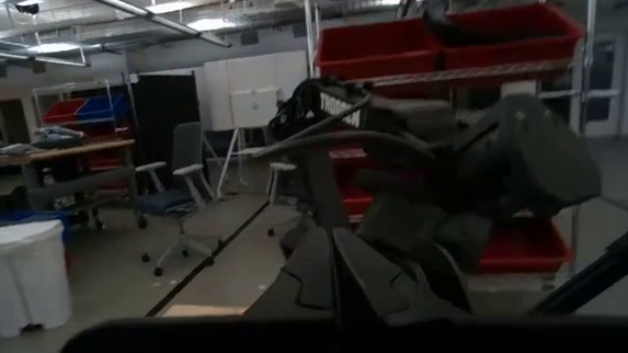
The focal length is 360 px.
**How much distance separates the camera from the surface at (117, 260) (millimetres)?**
approximately 2948 millimetres

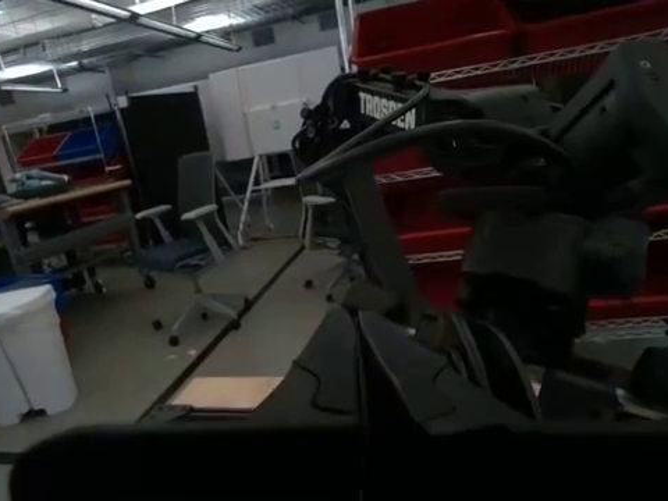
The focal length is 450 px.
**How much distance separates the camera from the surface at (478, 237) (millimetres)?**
approximately 213 millimetres

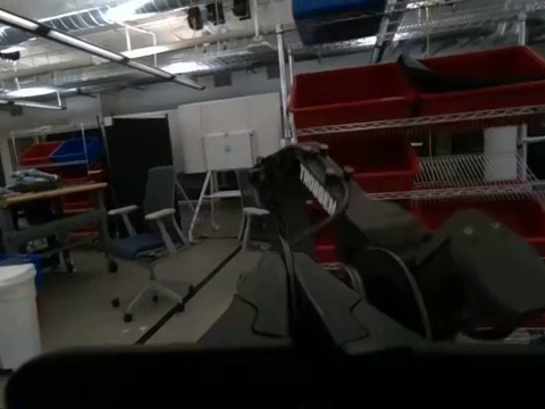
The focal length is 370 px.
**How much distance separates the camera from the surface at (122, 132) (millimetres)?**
approximately 4258 millimetres

